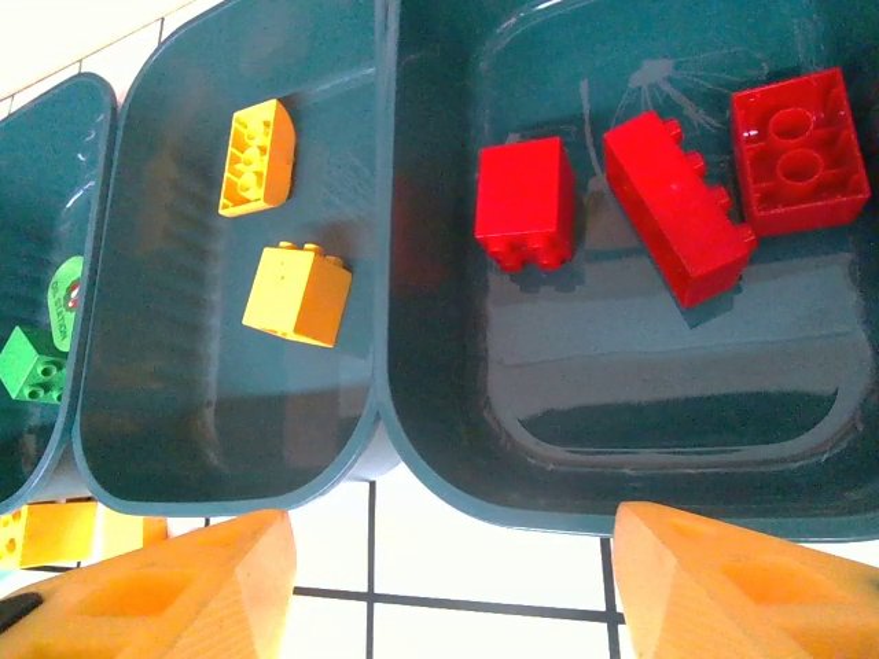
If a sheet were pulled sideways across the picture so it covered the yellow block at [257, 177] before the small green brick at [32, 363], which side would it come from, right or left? right
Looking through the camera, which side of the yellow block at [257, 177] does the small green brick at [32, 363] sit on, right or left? left
